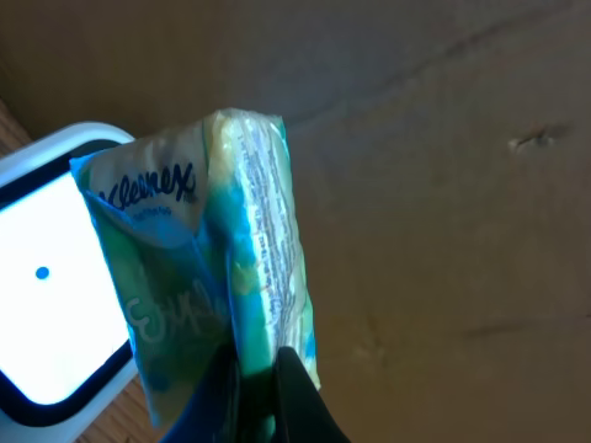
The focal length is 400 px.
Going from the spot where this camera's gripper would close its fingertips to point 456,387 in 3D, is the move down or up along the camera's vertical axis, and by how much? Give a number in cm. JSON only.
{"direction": "down", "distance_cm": 7.0}

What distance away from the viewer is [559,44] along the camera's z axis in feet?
0.509

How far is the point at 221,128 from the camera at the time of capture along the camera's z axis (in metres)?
0.078

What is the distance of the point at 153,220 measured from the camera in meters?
0.084

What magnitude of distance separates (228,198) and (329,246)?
0.150 m

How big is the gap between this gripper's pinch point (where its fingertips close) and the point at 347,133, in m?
0.125

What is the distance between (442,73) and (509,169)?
5.3 centimetres

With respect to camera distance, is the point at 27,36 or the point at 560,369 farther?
the point at 560,369

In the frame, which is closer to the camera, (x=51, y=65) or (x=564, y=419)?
(x=51, y=65)

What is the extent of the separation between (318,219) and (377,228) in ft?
0.101

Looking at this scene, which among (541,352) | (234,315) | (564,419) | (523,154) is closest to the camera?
(234,315)

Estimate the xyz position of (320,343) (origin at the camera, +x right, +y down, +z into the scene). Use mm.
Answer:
(16, 80, 263)

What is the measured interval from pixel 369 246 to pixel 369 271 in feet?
0.054

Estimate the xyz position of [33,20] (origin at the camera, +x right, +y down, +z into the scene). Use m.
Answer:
(-0.129, -0.099, 0.186)

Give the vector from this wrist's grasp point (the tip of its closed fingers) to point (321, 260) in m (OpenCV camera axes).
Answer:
(0.022, -0.013, 0.134)

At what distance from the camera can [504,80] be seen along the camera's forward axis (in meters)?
0.165

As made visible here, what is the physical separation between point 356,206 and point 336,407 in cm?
17.0

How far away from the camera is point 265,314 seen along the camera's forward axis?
7.9 cm

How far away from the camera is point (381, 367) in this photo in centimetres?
26.3

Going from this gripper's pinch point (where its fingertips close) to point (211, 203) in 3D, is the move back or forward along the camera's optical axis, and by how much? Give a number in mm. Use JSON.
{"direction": "back", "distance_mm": 17}

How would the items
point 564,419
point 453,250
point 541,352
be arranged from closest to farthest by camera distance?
1. point 453,250
2. point 541,352
3. point 564,419

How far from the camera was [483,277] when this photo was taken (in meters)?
0.213

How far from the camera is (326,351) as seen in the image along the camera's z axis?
0.872 feet

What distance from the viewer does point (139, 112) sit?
0.201m

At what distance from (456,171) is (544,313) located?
9.4cm

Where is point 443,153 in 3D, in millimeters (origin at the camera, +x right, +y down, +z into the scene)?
(66, -31, 185)

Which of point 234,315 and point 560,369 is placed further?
point 560,369
